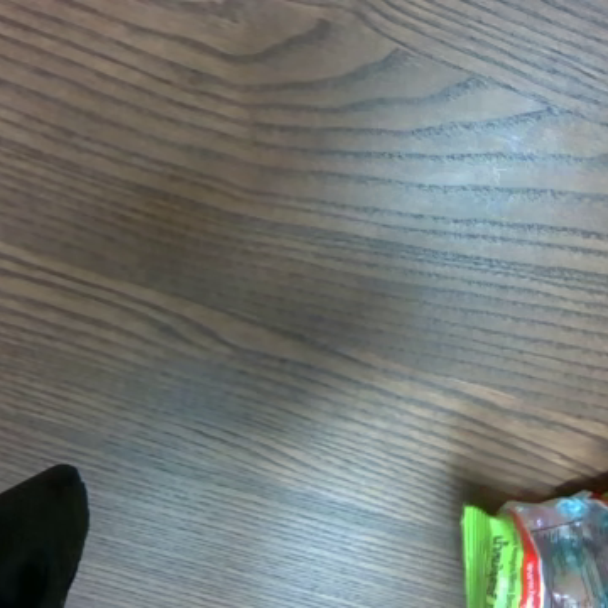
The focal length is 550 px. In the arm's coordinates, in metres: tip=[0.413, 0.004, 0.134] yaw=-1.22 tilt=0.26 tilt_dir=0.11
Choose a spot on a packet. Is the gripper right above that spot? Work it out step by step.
Packet: at (564, 551)
Going straight down, the gripper lands at: (344, 317)
Gap right in the picture ≈ 0.094 m
Gap up in the picture ≈ -0.098 m
Picture right, in the arm's axes = (cos(yaw), sin(yaw)) = (cos(-1.22), sin(-1.22)) = (0.344, -0.939)
Picture up, in the arm's axes = (-sin(yaw), cos(yaw)) = (0.939, 0.344)
Move = gap right × picture right + gap up × picture up = 0.094 × (0.344, -0.939) + (-0.098) × (0.939, 0.344) = (-0.060, -0.122) m
Goal = tip + move = (0.413, 0.004) + (-0.060, -0.122) = (0.353, -0.118) m
Distance to move = √((-0.060)² + (-0.122)²) = 0.136 m
Lined up (within 0.02 m)? 0.136 ≥ 0.02, so no
